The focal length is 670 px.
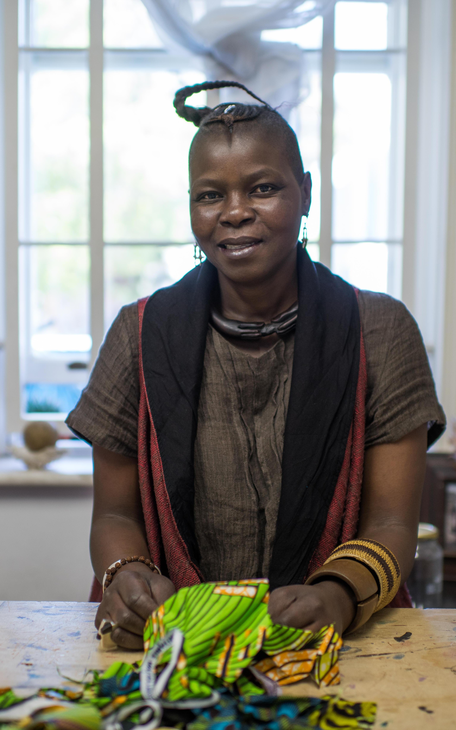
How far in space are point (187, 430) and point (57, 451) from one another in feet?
4.58

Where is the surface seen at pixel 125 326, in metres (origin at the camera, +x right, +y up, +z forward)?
(-0.19, 0.07, 1.26)

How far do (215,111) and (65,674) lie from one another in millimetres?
912

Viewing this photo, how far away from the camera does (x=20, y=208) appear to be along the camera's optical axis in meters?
2.59

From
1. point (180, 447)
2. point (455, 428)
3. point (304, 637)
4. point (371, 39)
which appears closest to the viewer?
point (304, 637)

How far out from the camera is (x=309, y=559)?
45.3 inches

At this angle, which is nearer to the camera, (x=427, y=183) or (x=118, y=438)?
(x=118, y=438)

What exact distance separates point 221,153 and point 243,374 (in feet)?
1.27

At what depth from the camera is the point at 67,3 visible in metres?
2.56

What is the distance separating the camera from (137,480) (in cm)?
122

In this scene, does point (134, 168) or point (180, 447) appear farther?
point (134, 168)

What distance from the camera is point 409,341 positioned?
3.98ft

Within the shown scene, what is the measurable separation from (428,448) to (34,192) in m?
2.01

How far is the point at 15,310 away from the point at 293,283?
62.6 inches

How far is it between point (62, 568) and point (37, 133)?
1.65 metres

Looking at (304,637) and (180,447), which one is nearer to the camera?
(304,637)

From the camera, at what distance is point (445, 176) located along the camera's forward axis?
8.07ft

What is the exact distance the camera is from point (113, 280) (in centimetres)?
264

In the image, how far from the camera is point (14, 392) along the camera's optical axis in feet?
8.47

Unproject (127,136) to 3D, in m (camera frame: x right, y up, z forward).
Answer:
(-0.39, 0.89, 2.59)

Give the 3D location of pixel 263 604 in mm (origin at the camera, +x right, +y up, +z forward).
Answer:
(39, -259, 724)

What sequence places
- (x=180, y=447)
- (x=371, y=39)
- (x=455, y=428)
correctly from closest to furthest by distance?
(x=180, y=447)
(x=455, y=428)
(x=371, y=39)

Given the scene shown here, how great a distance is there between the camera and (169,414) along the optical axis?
118cm
